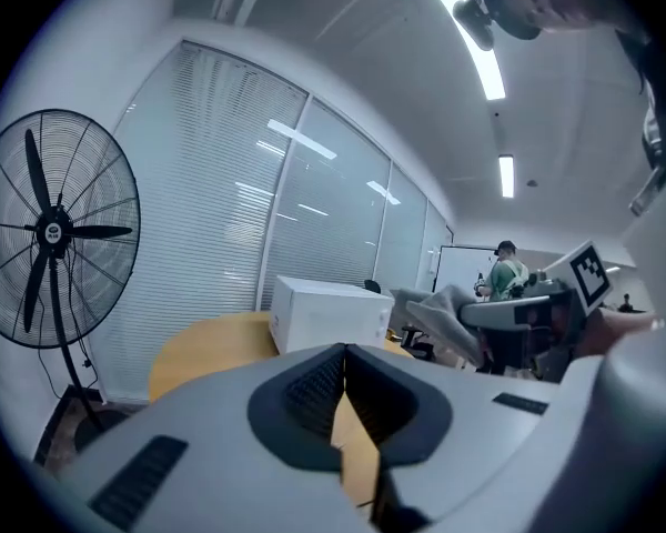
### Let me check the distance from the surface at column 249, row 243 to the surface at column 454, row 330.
102.2 centimetres.

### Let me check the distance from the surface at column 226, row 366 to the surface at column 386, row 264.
163.8 centimetres.

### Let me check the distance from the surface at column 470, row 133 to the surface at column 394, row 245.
199.2 centimetres.

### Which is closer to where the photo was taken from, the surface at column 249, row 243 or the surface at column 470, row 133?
The surface at column 249, row 243.

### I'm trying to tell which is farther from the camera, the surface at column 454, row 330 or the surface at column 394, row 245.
The surface at column 394, row 245.

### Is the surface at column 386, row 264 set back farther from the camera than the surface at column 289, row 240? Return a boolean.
True

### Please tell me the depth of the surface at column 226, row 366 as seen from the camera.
41.1 centimetres.

